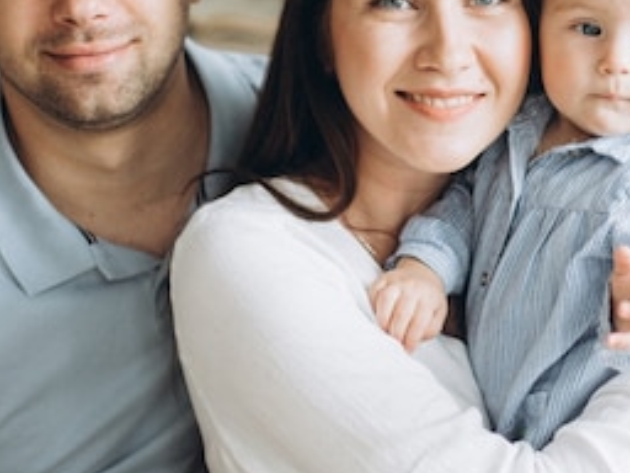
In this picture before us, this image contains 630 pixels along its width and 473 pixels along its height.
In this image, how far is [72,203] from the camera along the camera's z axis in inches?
78.8

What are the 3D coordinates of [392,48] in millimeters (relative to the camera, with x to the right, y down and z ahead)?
(70, -169, 1689)

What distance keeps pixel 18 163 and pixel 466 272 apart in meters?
0.51

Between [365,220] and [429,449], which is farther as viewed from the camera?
[365,220]

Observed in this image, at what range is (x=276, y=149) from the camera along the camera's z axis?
1.84 meters

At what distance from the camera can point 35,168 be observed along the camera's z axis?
200cm

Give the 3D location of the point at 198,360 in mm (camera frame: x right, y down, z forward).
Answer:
(-102, 109, 1668)

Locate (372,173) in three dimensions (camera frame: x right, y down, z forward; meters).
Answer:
(0.06, -0.06, 1.81)

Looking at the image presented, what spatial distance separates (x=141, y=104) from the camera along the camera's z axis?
1943 millimetres

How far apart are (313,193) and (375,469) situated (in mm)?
325

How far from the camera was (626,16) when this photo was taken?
65.5 inches

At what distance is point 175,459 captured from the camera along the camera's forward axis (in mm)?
1959

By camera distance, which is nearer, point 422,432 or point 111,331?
point 422,432

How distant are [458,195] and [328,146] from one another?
0.13 meters

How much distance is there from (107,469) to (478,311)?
1.52 ft

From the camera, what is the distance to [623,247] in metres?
1.54

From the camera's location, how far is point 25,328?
6.34 feet

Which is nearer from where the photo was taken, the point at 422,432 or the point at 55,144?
the point at 422,432

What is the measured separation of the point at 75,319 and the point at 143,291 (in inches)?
3.0

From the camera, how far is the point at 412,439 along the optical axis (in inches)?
60.8

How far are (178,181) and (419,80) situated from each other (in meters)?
0.45
